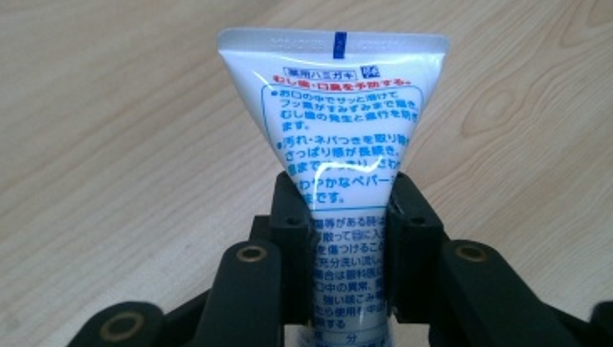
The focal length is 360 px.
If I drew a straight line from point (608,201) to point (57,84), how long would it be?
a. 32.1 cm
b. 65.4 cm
a.
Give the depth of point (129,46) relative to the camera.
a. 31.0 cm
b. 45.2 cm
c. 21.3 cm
c.
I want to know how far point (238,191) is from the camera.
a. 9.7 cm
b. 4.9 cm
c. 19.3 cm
c.
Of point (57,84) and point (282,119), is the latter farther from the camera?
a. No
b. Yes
a.
